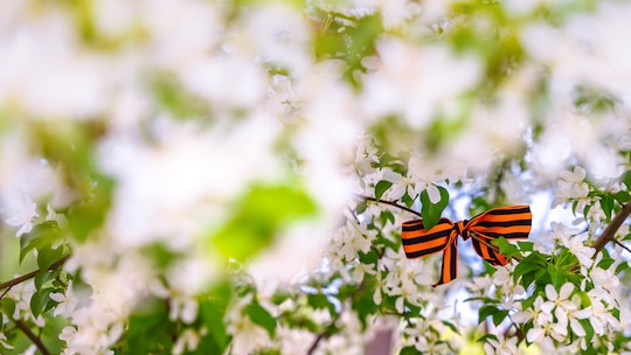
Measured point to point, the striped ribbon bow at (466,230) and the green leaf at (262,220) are 531 mm apart.
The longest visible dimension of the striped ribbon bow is 114 mm.
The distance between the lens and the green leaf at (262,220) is 503 mm.
